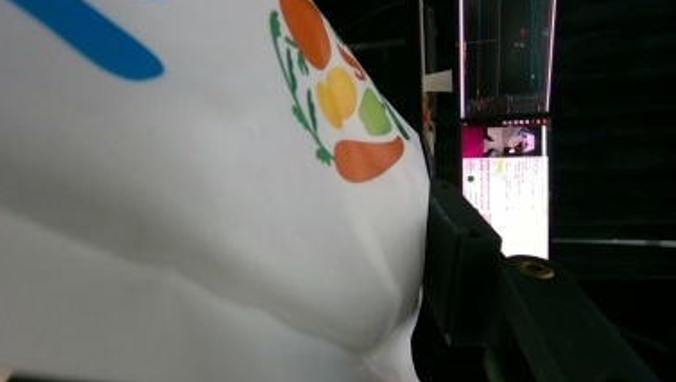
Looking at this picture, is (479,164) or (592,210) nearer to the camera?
(592,210)

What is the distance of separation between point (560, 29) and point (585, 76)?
471 millimetres

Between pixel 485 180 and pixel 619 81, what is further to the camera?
pixel 485 180

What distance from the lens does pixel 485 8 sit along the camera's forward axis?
12.327 ft

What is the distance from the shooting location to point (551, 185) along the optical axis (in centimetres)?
382.4

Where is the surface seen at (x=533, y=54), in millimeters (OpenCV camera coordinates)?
(1880, -1315, 3768)

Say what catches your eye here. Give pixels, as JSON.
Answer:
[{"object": "pouch", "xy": [169, 191]}]

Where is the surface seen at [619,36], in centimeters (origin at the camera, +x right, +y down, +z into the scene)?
(237.1, -130.2, 331.0)

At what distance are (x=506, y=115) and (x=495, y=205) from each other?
3.131 ft

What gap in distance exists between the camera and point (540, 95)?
3934 mm

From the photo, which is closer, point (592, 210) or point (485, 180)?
point (592, 210)

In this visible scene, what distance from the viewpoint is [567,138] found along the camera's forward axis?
11.946ft

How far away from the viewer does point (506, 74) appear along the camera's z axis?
3939 millimetres

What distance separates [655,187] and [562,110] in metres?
1.040

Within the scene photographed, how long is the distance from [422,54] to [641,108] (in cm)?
192.0

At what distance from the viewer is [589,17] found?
10.970ft

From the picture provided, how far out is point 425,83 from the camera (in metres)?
3.779

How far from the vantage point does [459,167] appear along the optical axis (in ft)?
14.576
